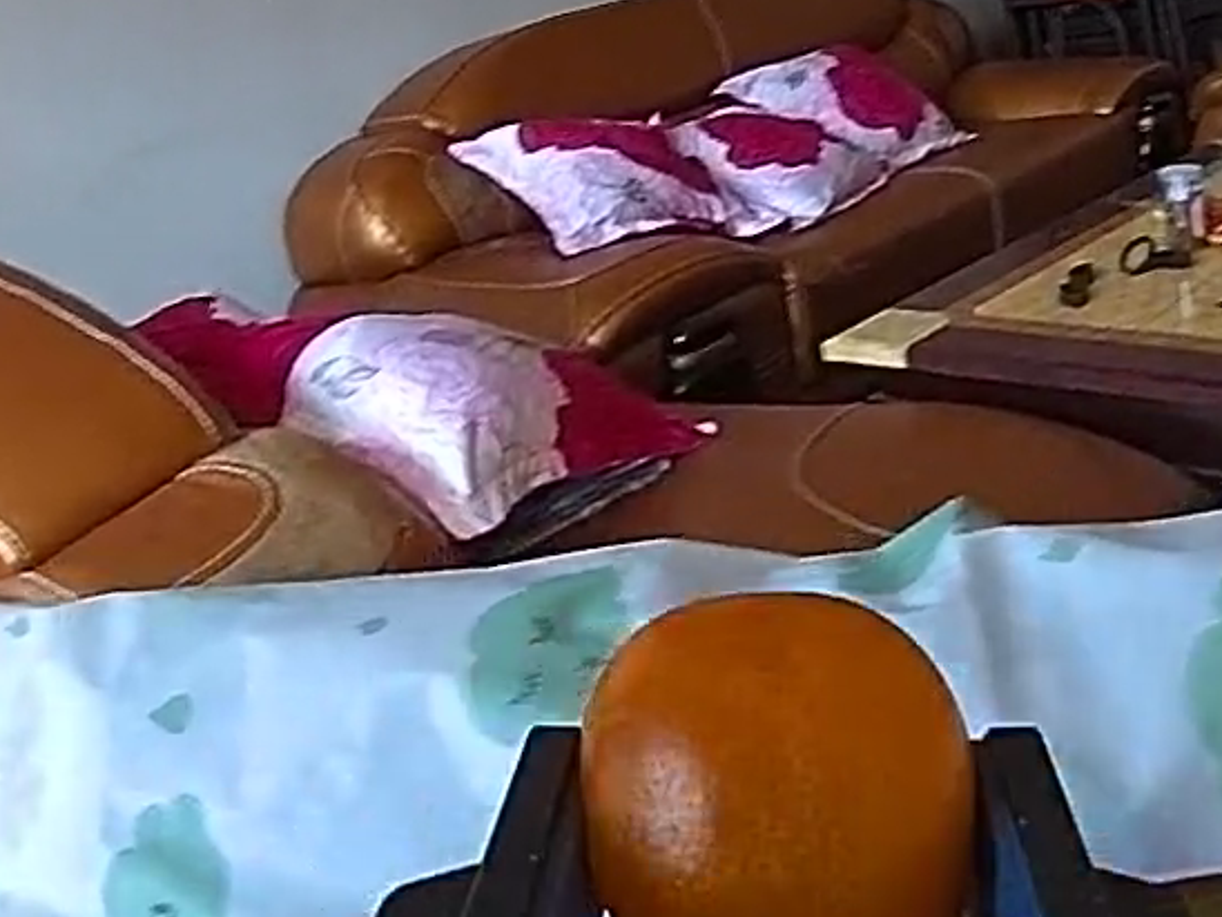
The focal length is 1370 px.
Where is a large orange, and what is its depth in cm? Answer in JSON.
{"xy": [774, 755], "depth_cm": 10.4}
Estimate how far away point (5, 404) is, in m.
1.168
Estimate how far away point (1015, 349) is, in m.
1.642
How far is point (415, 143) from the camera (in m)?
2.659
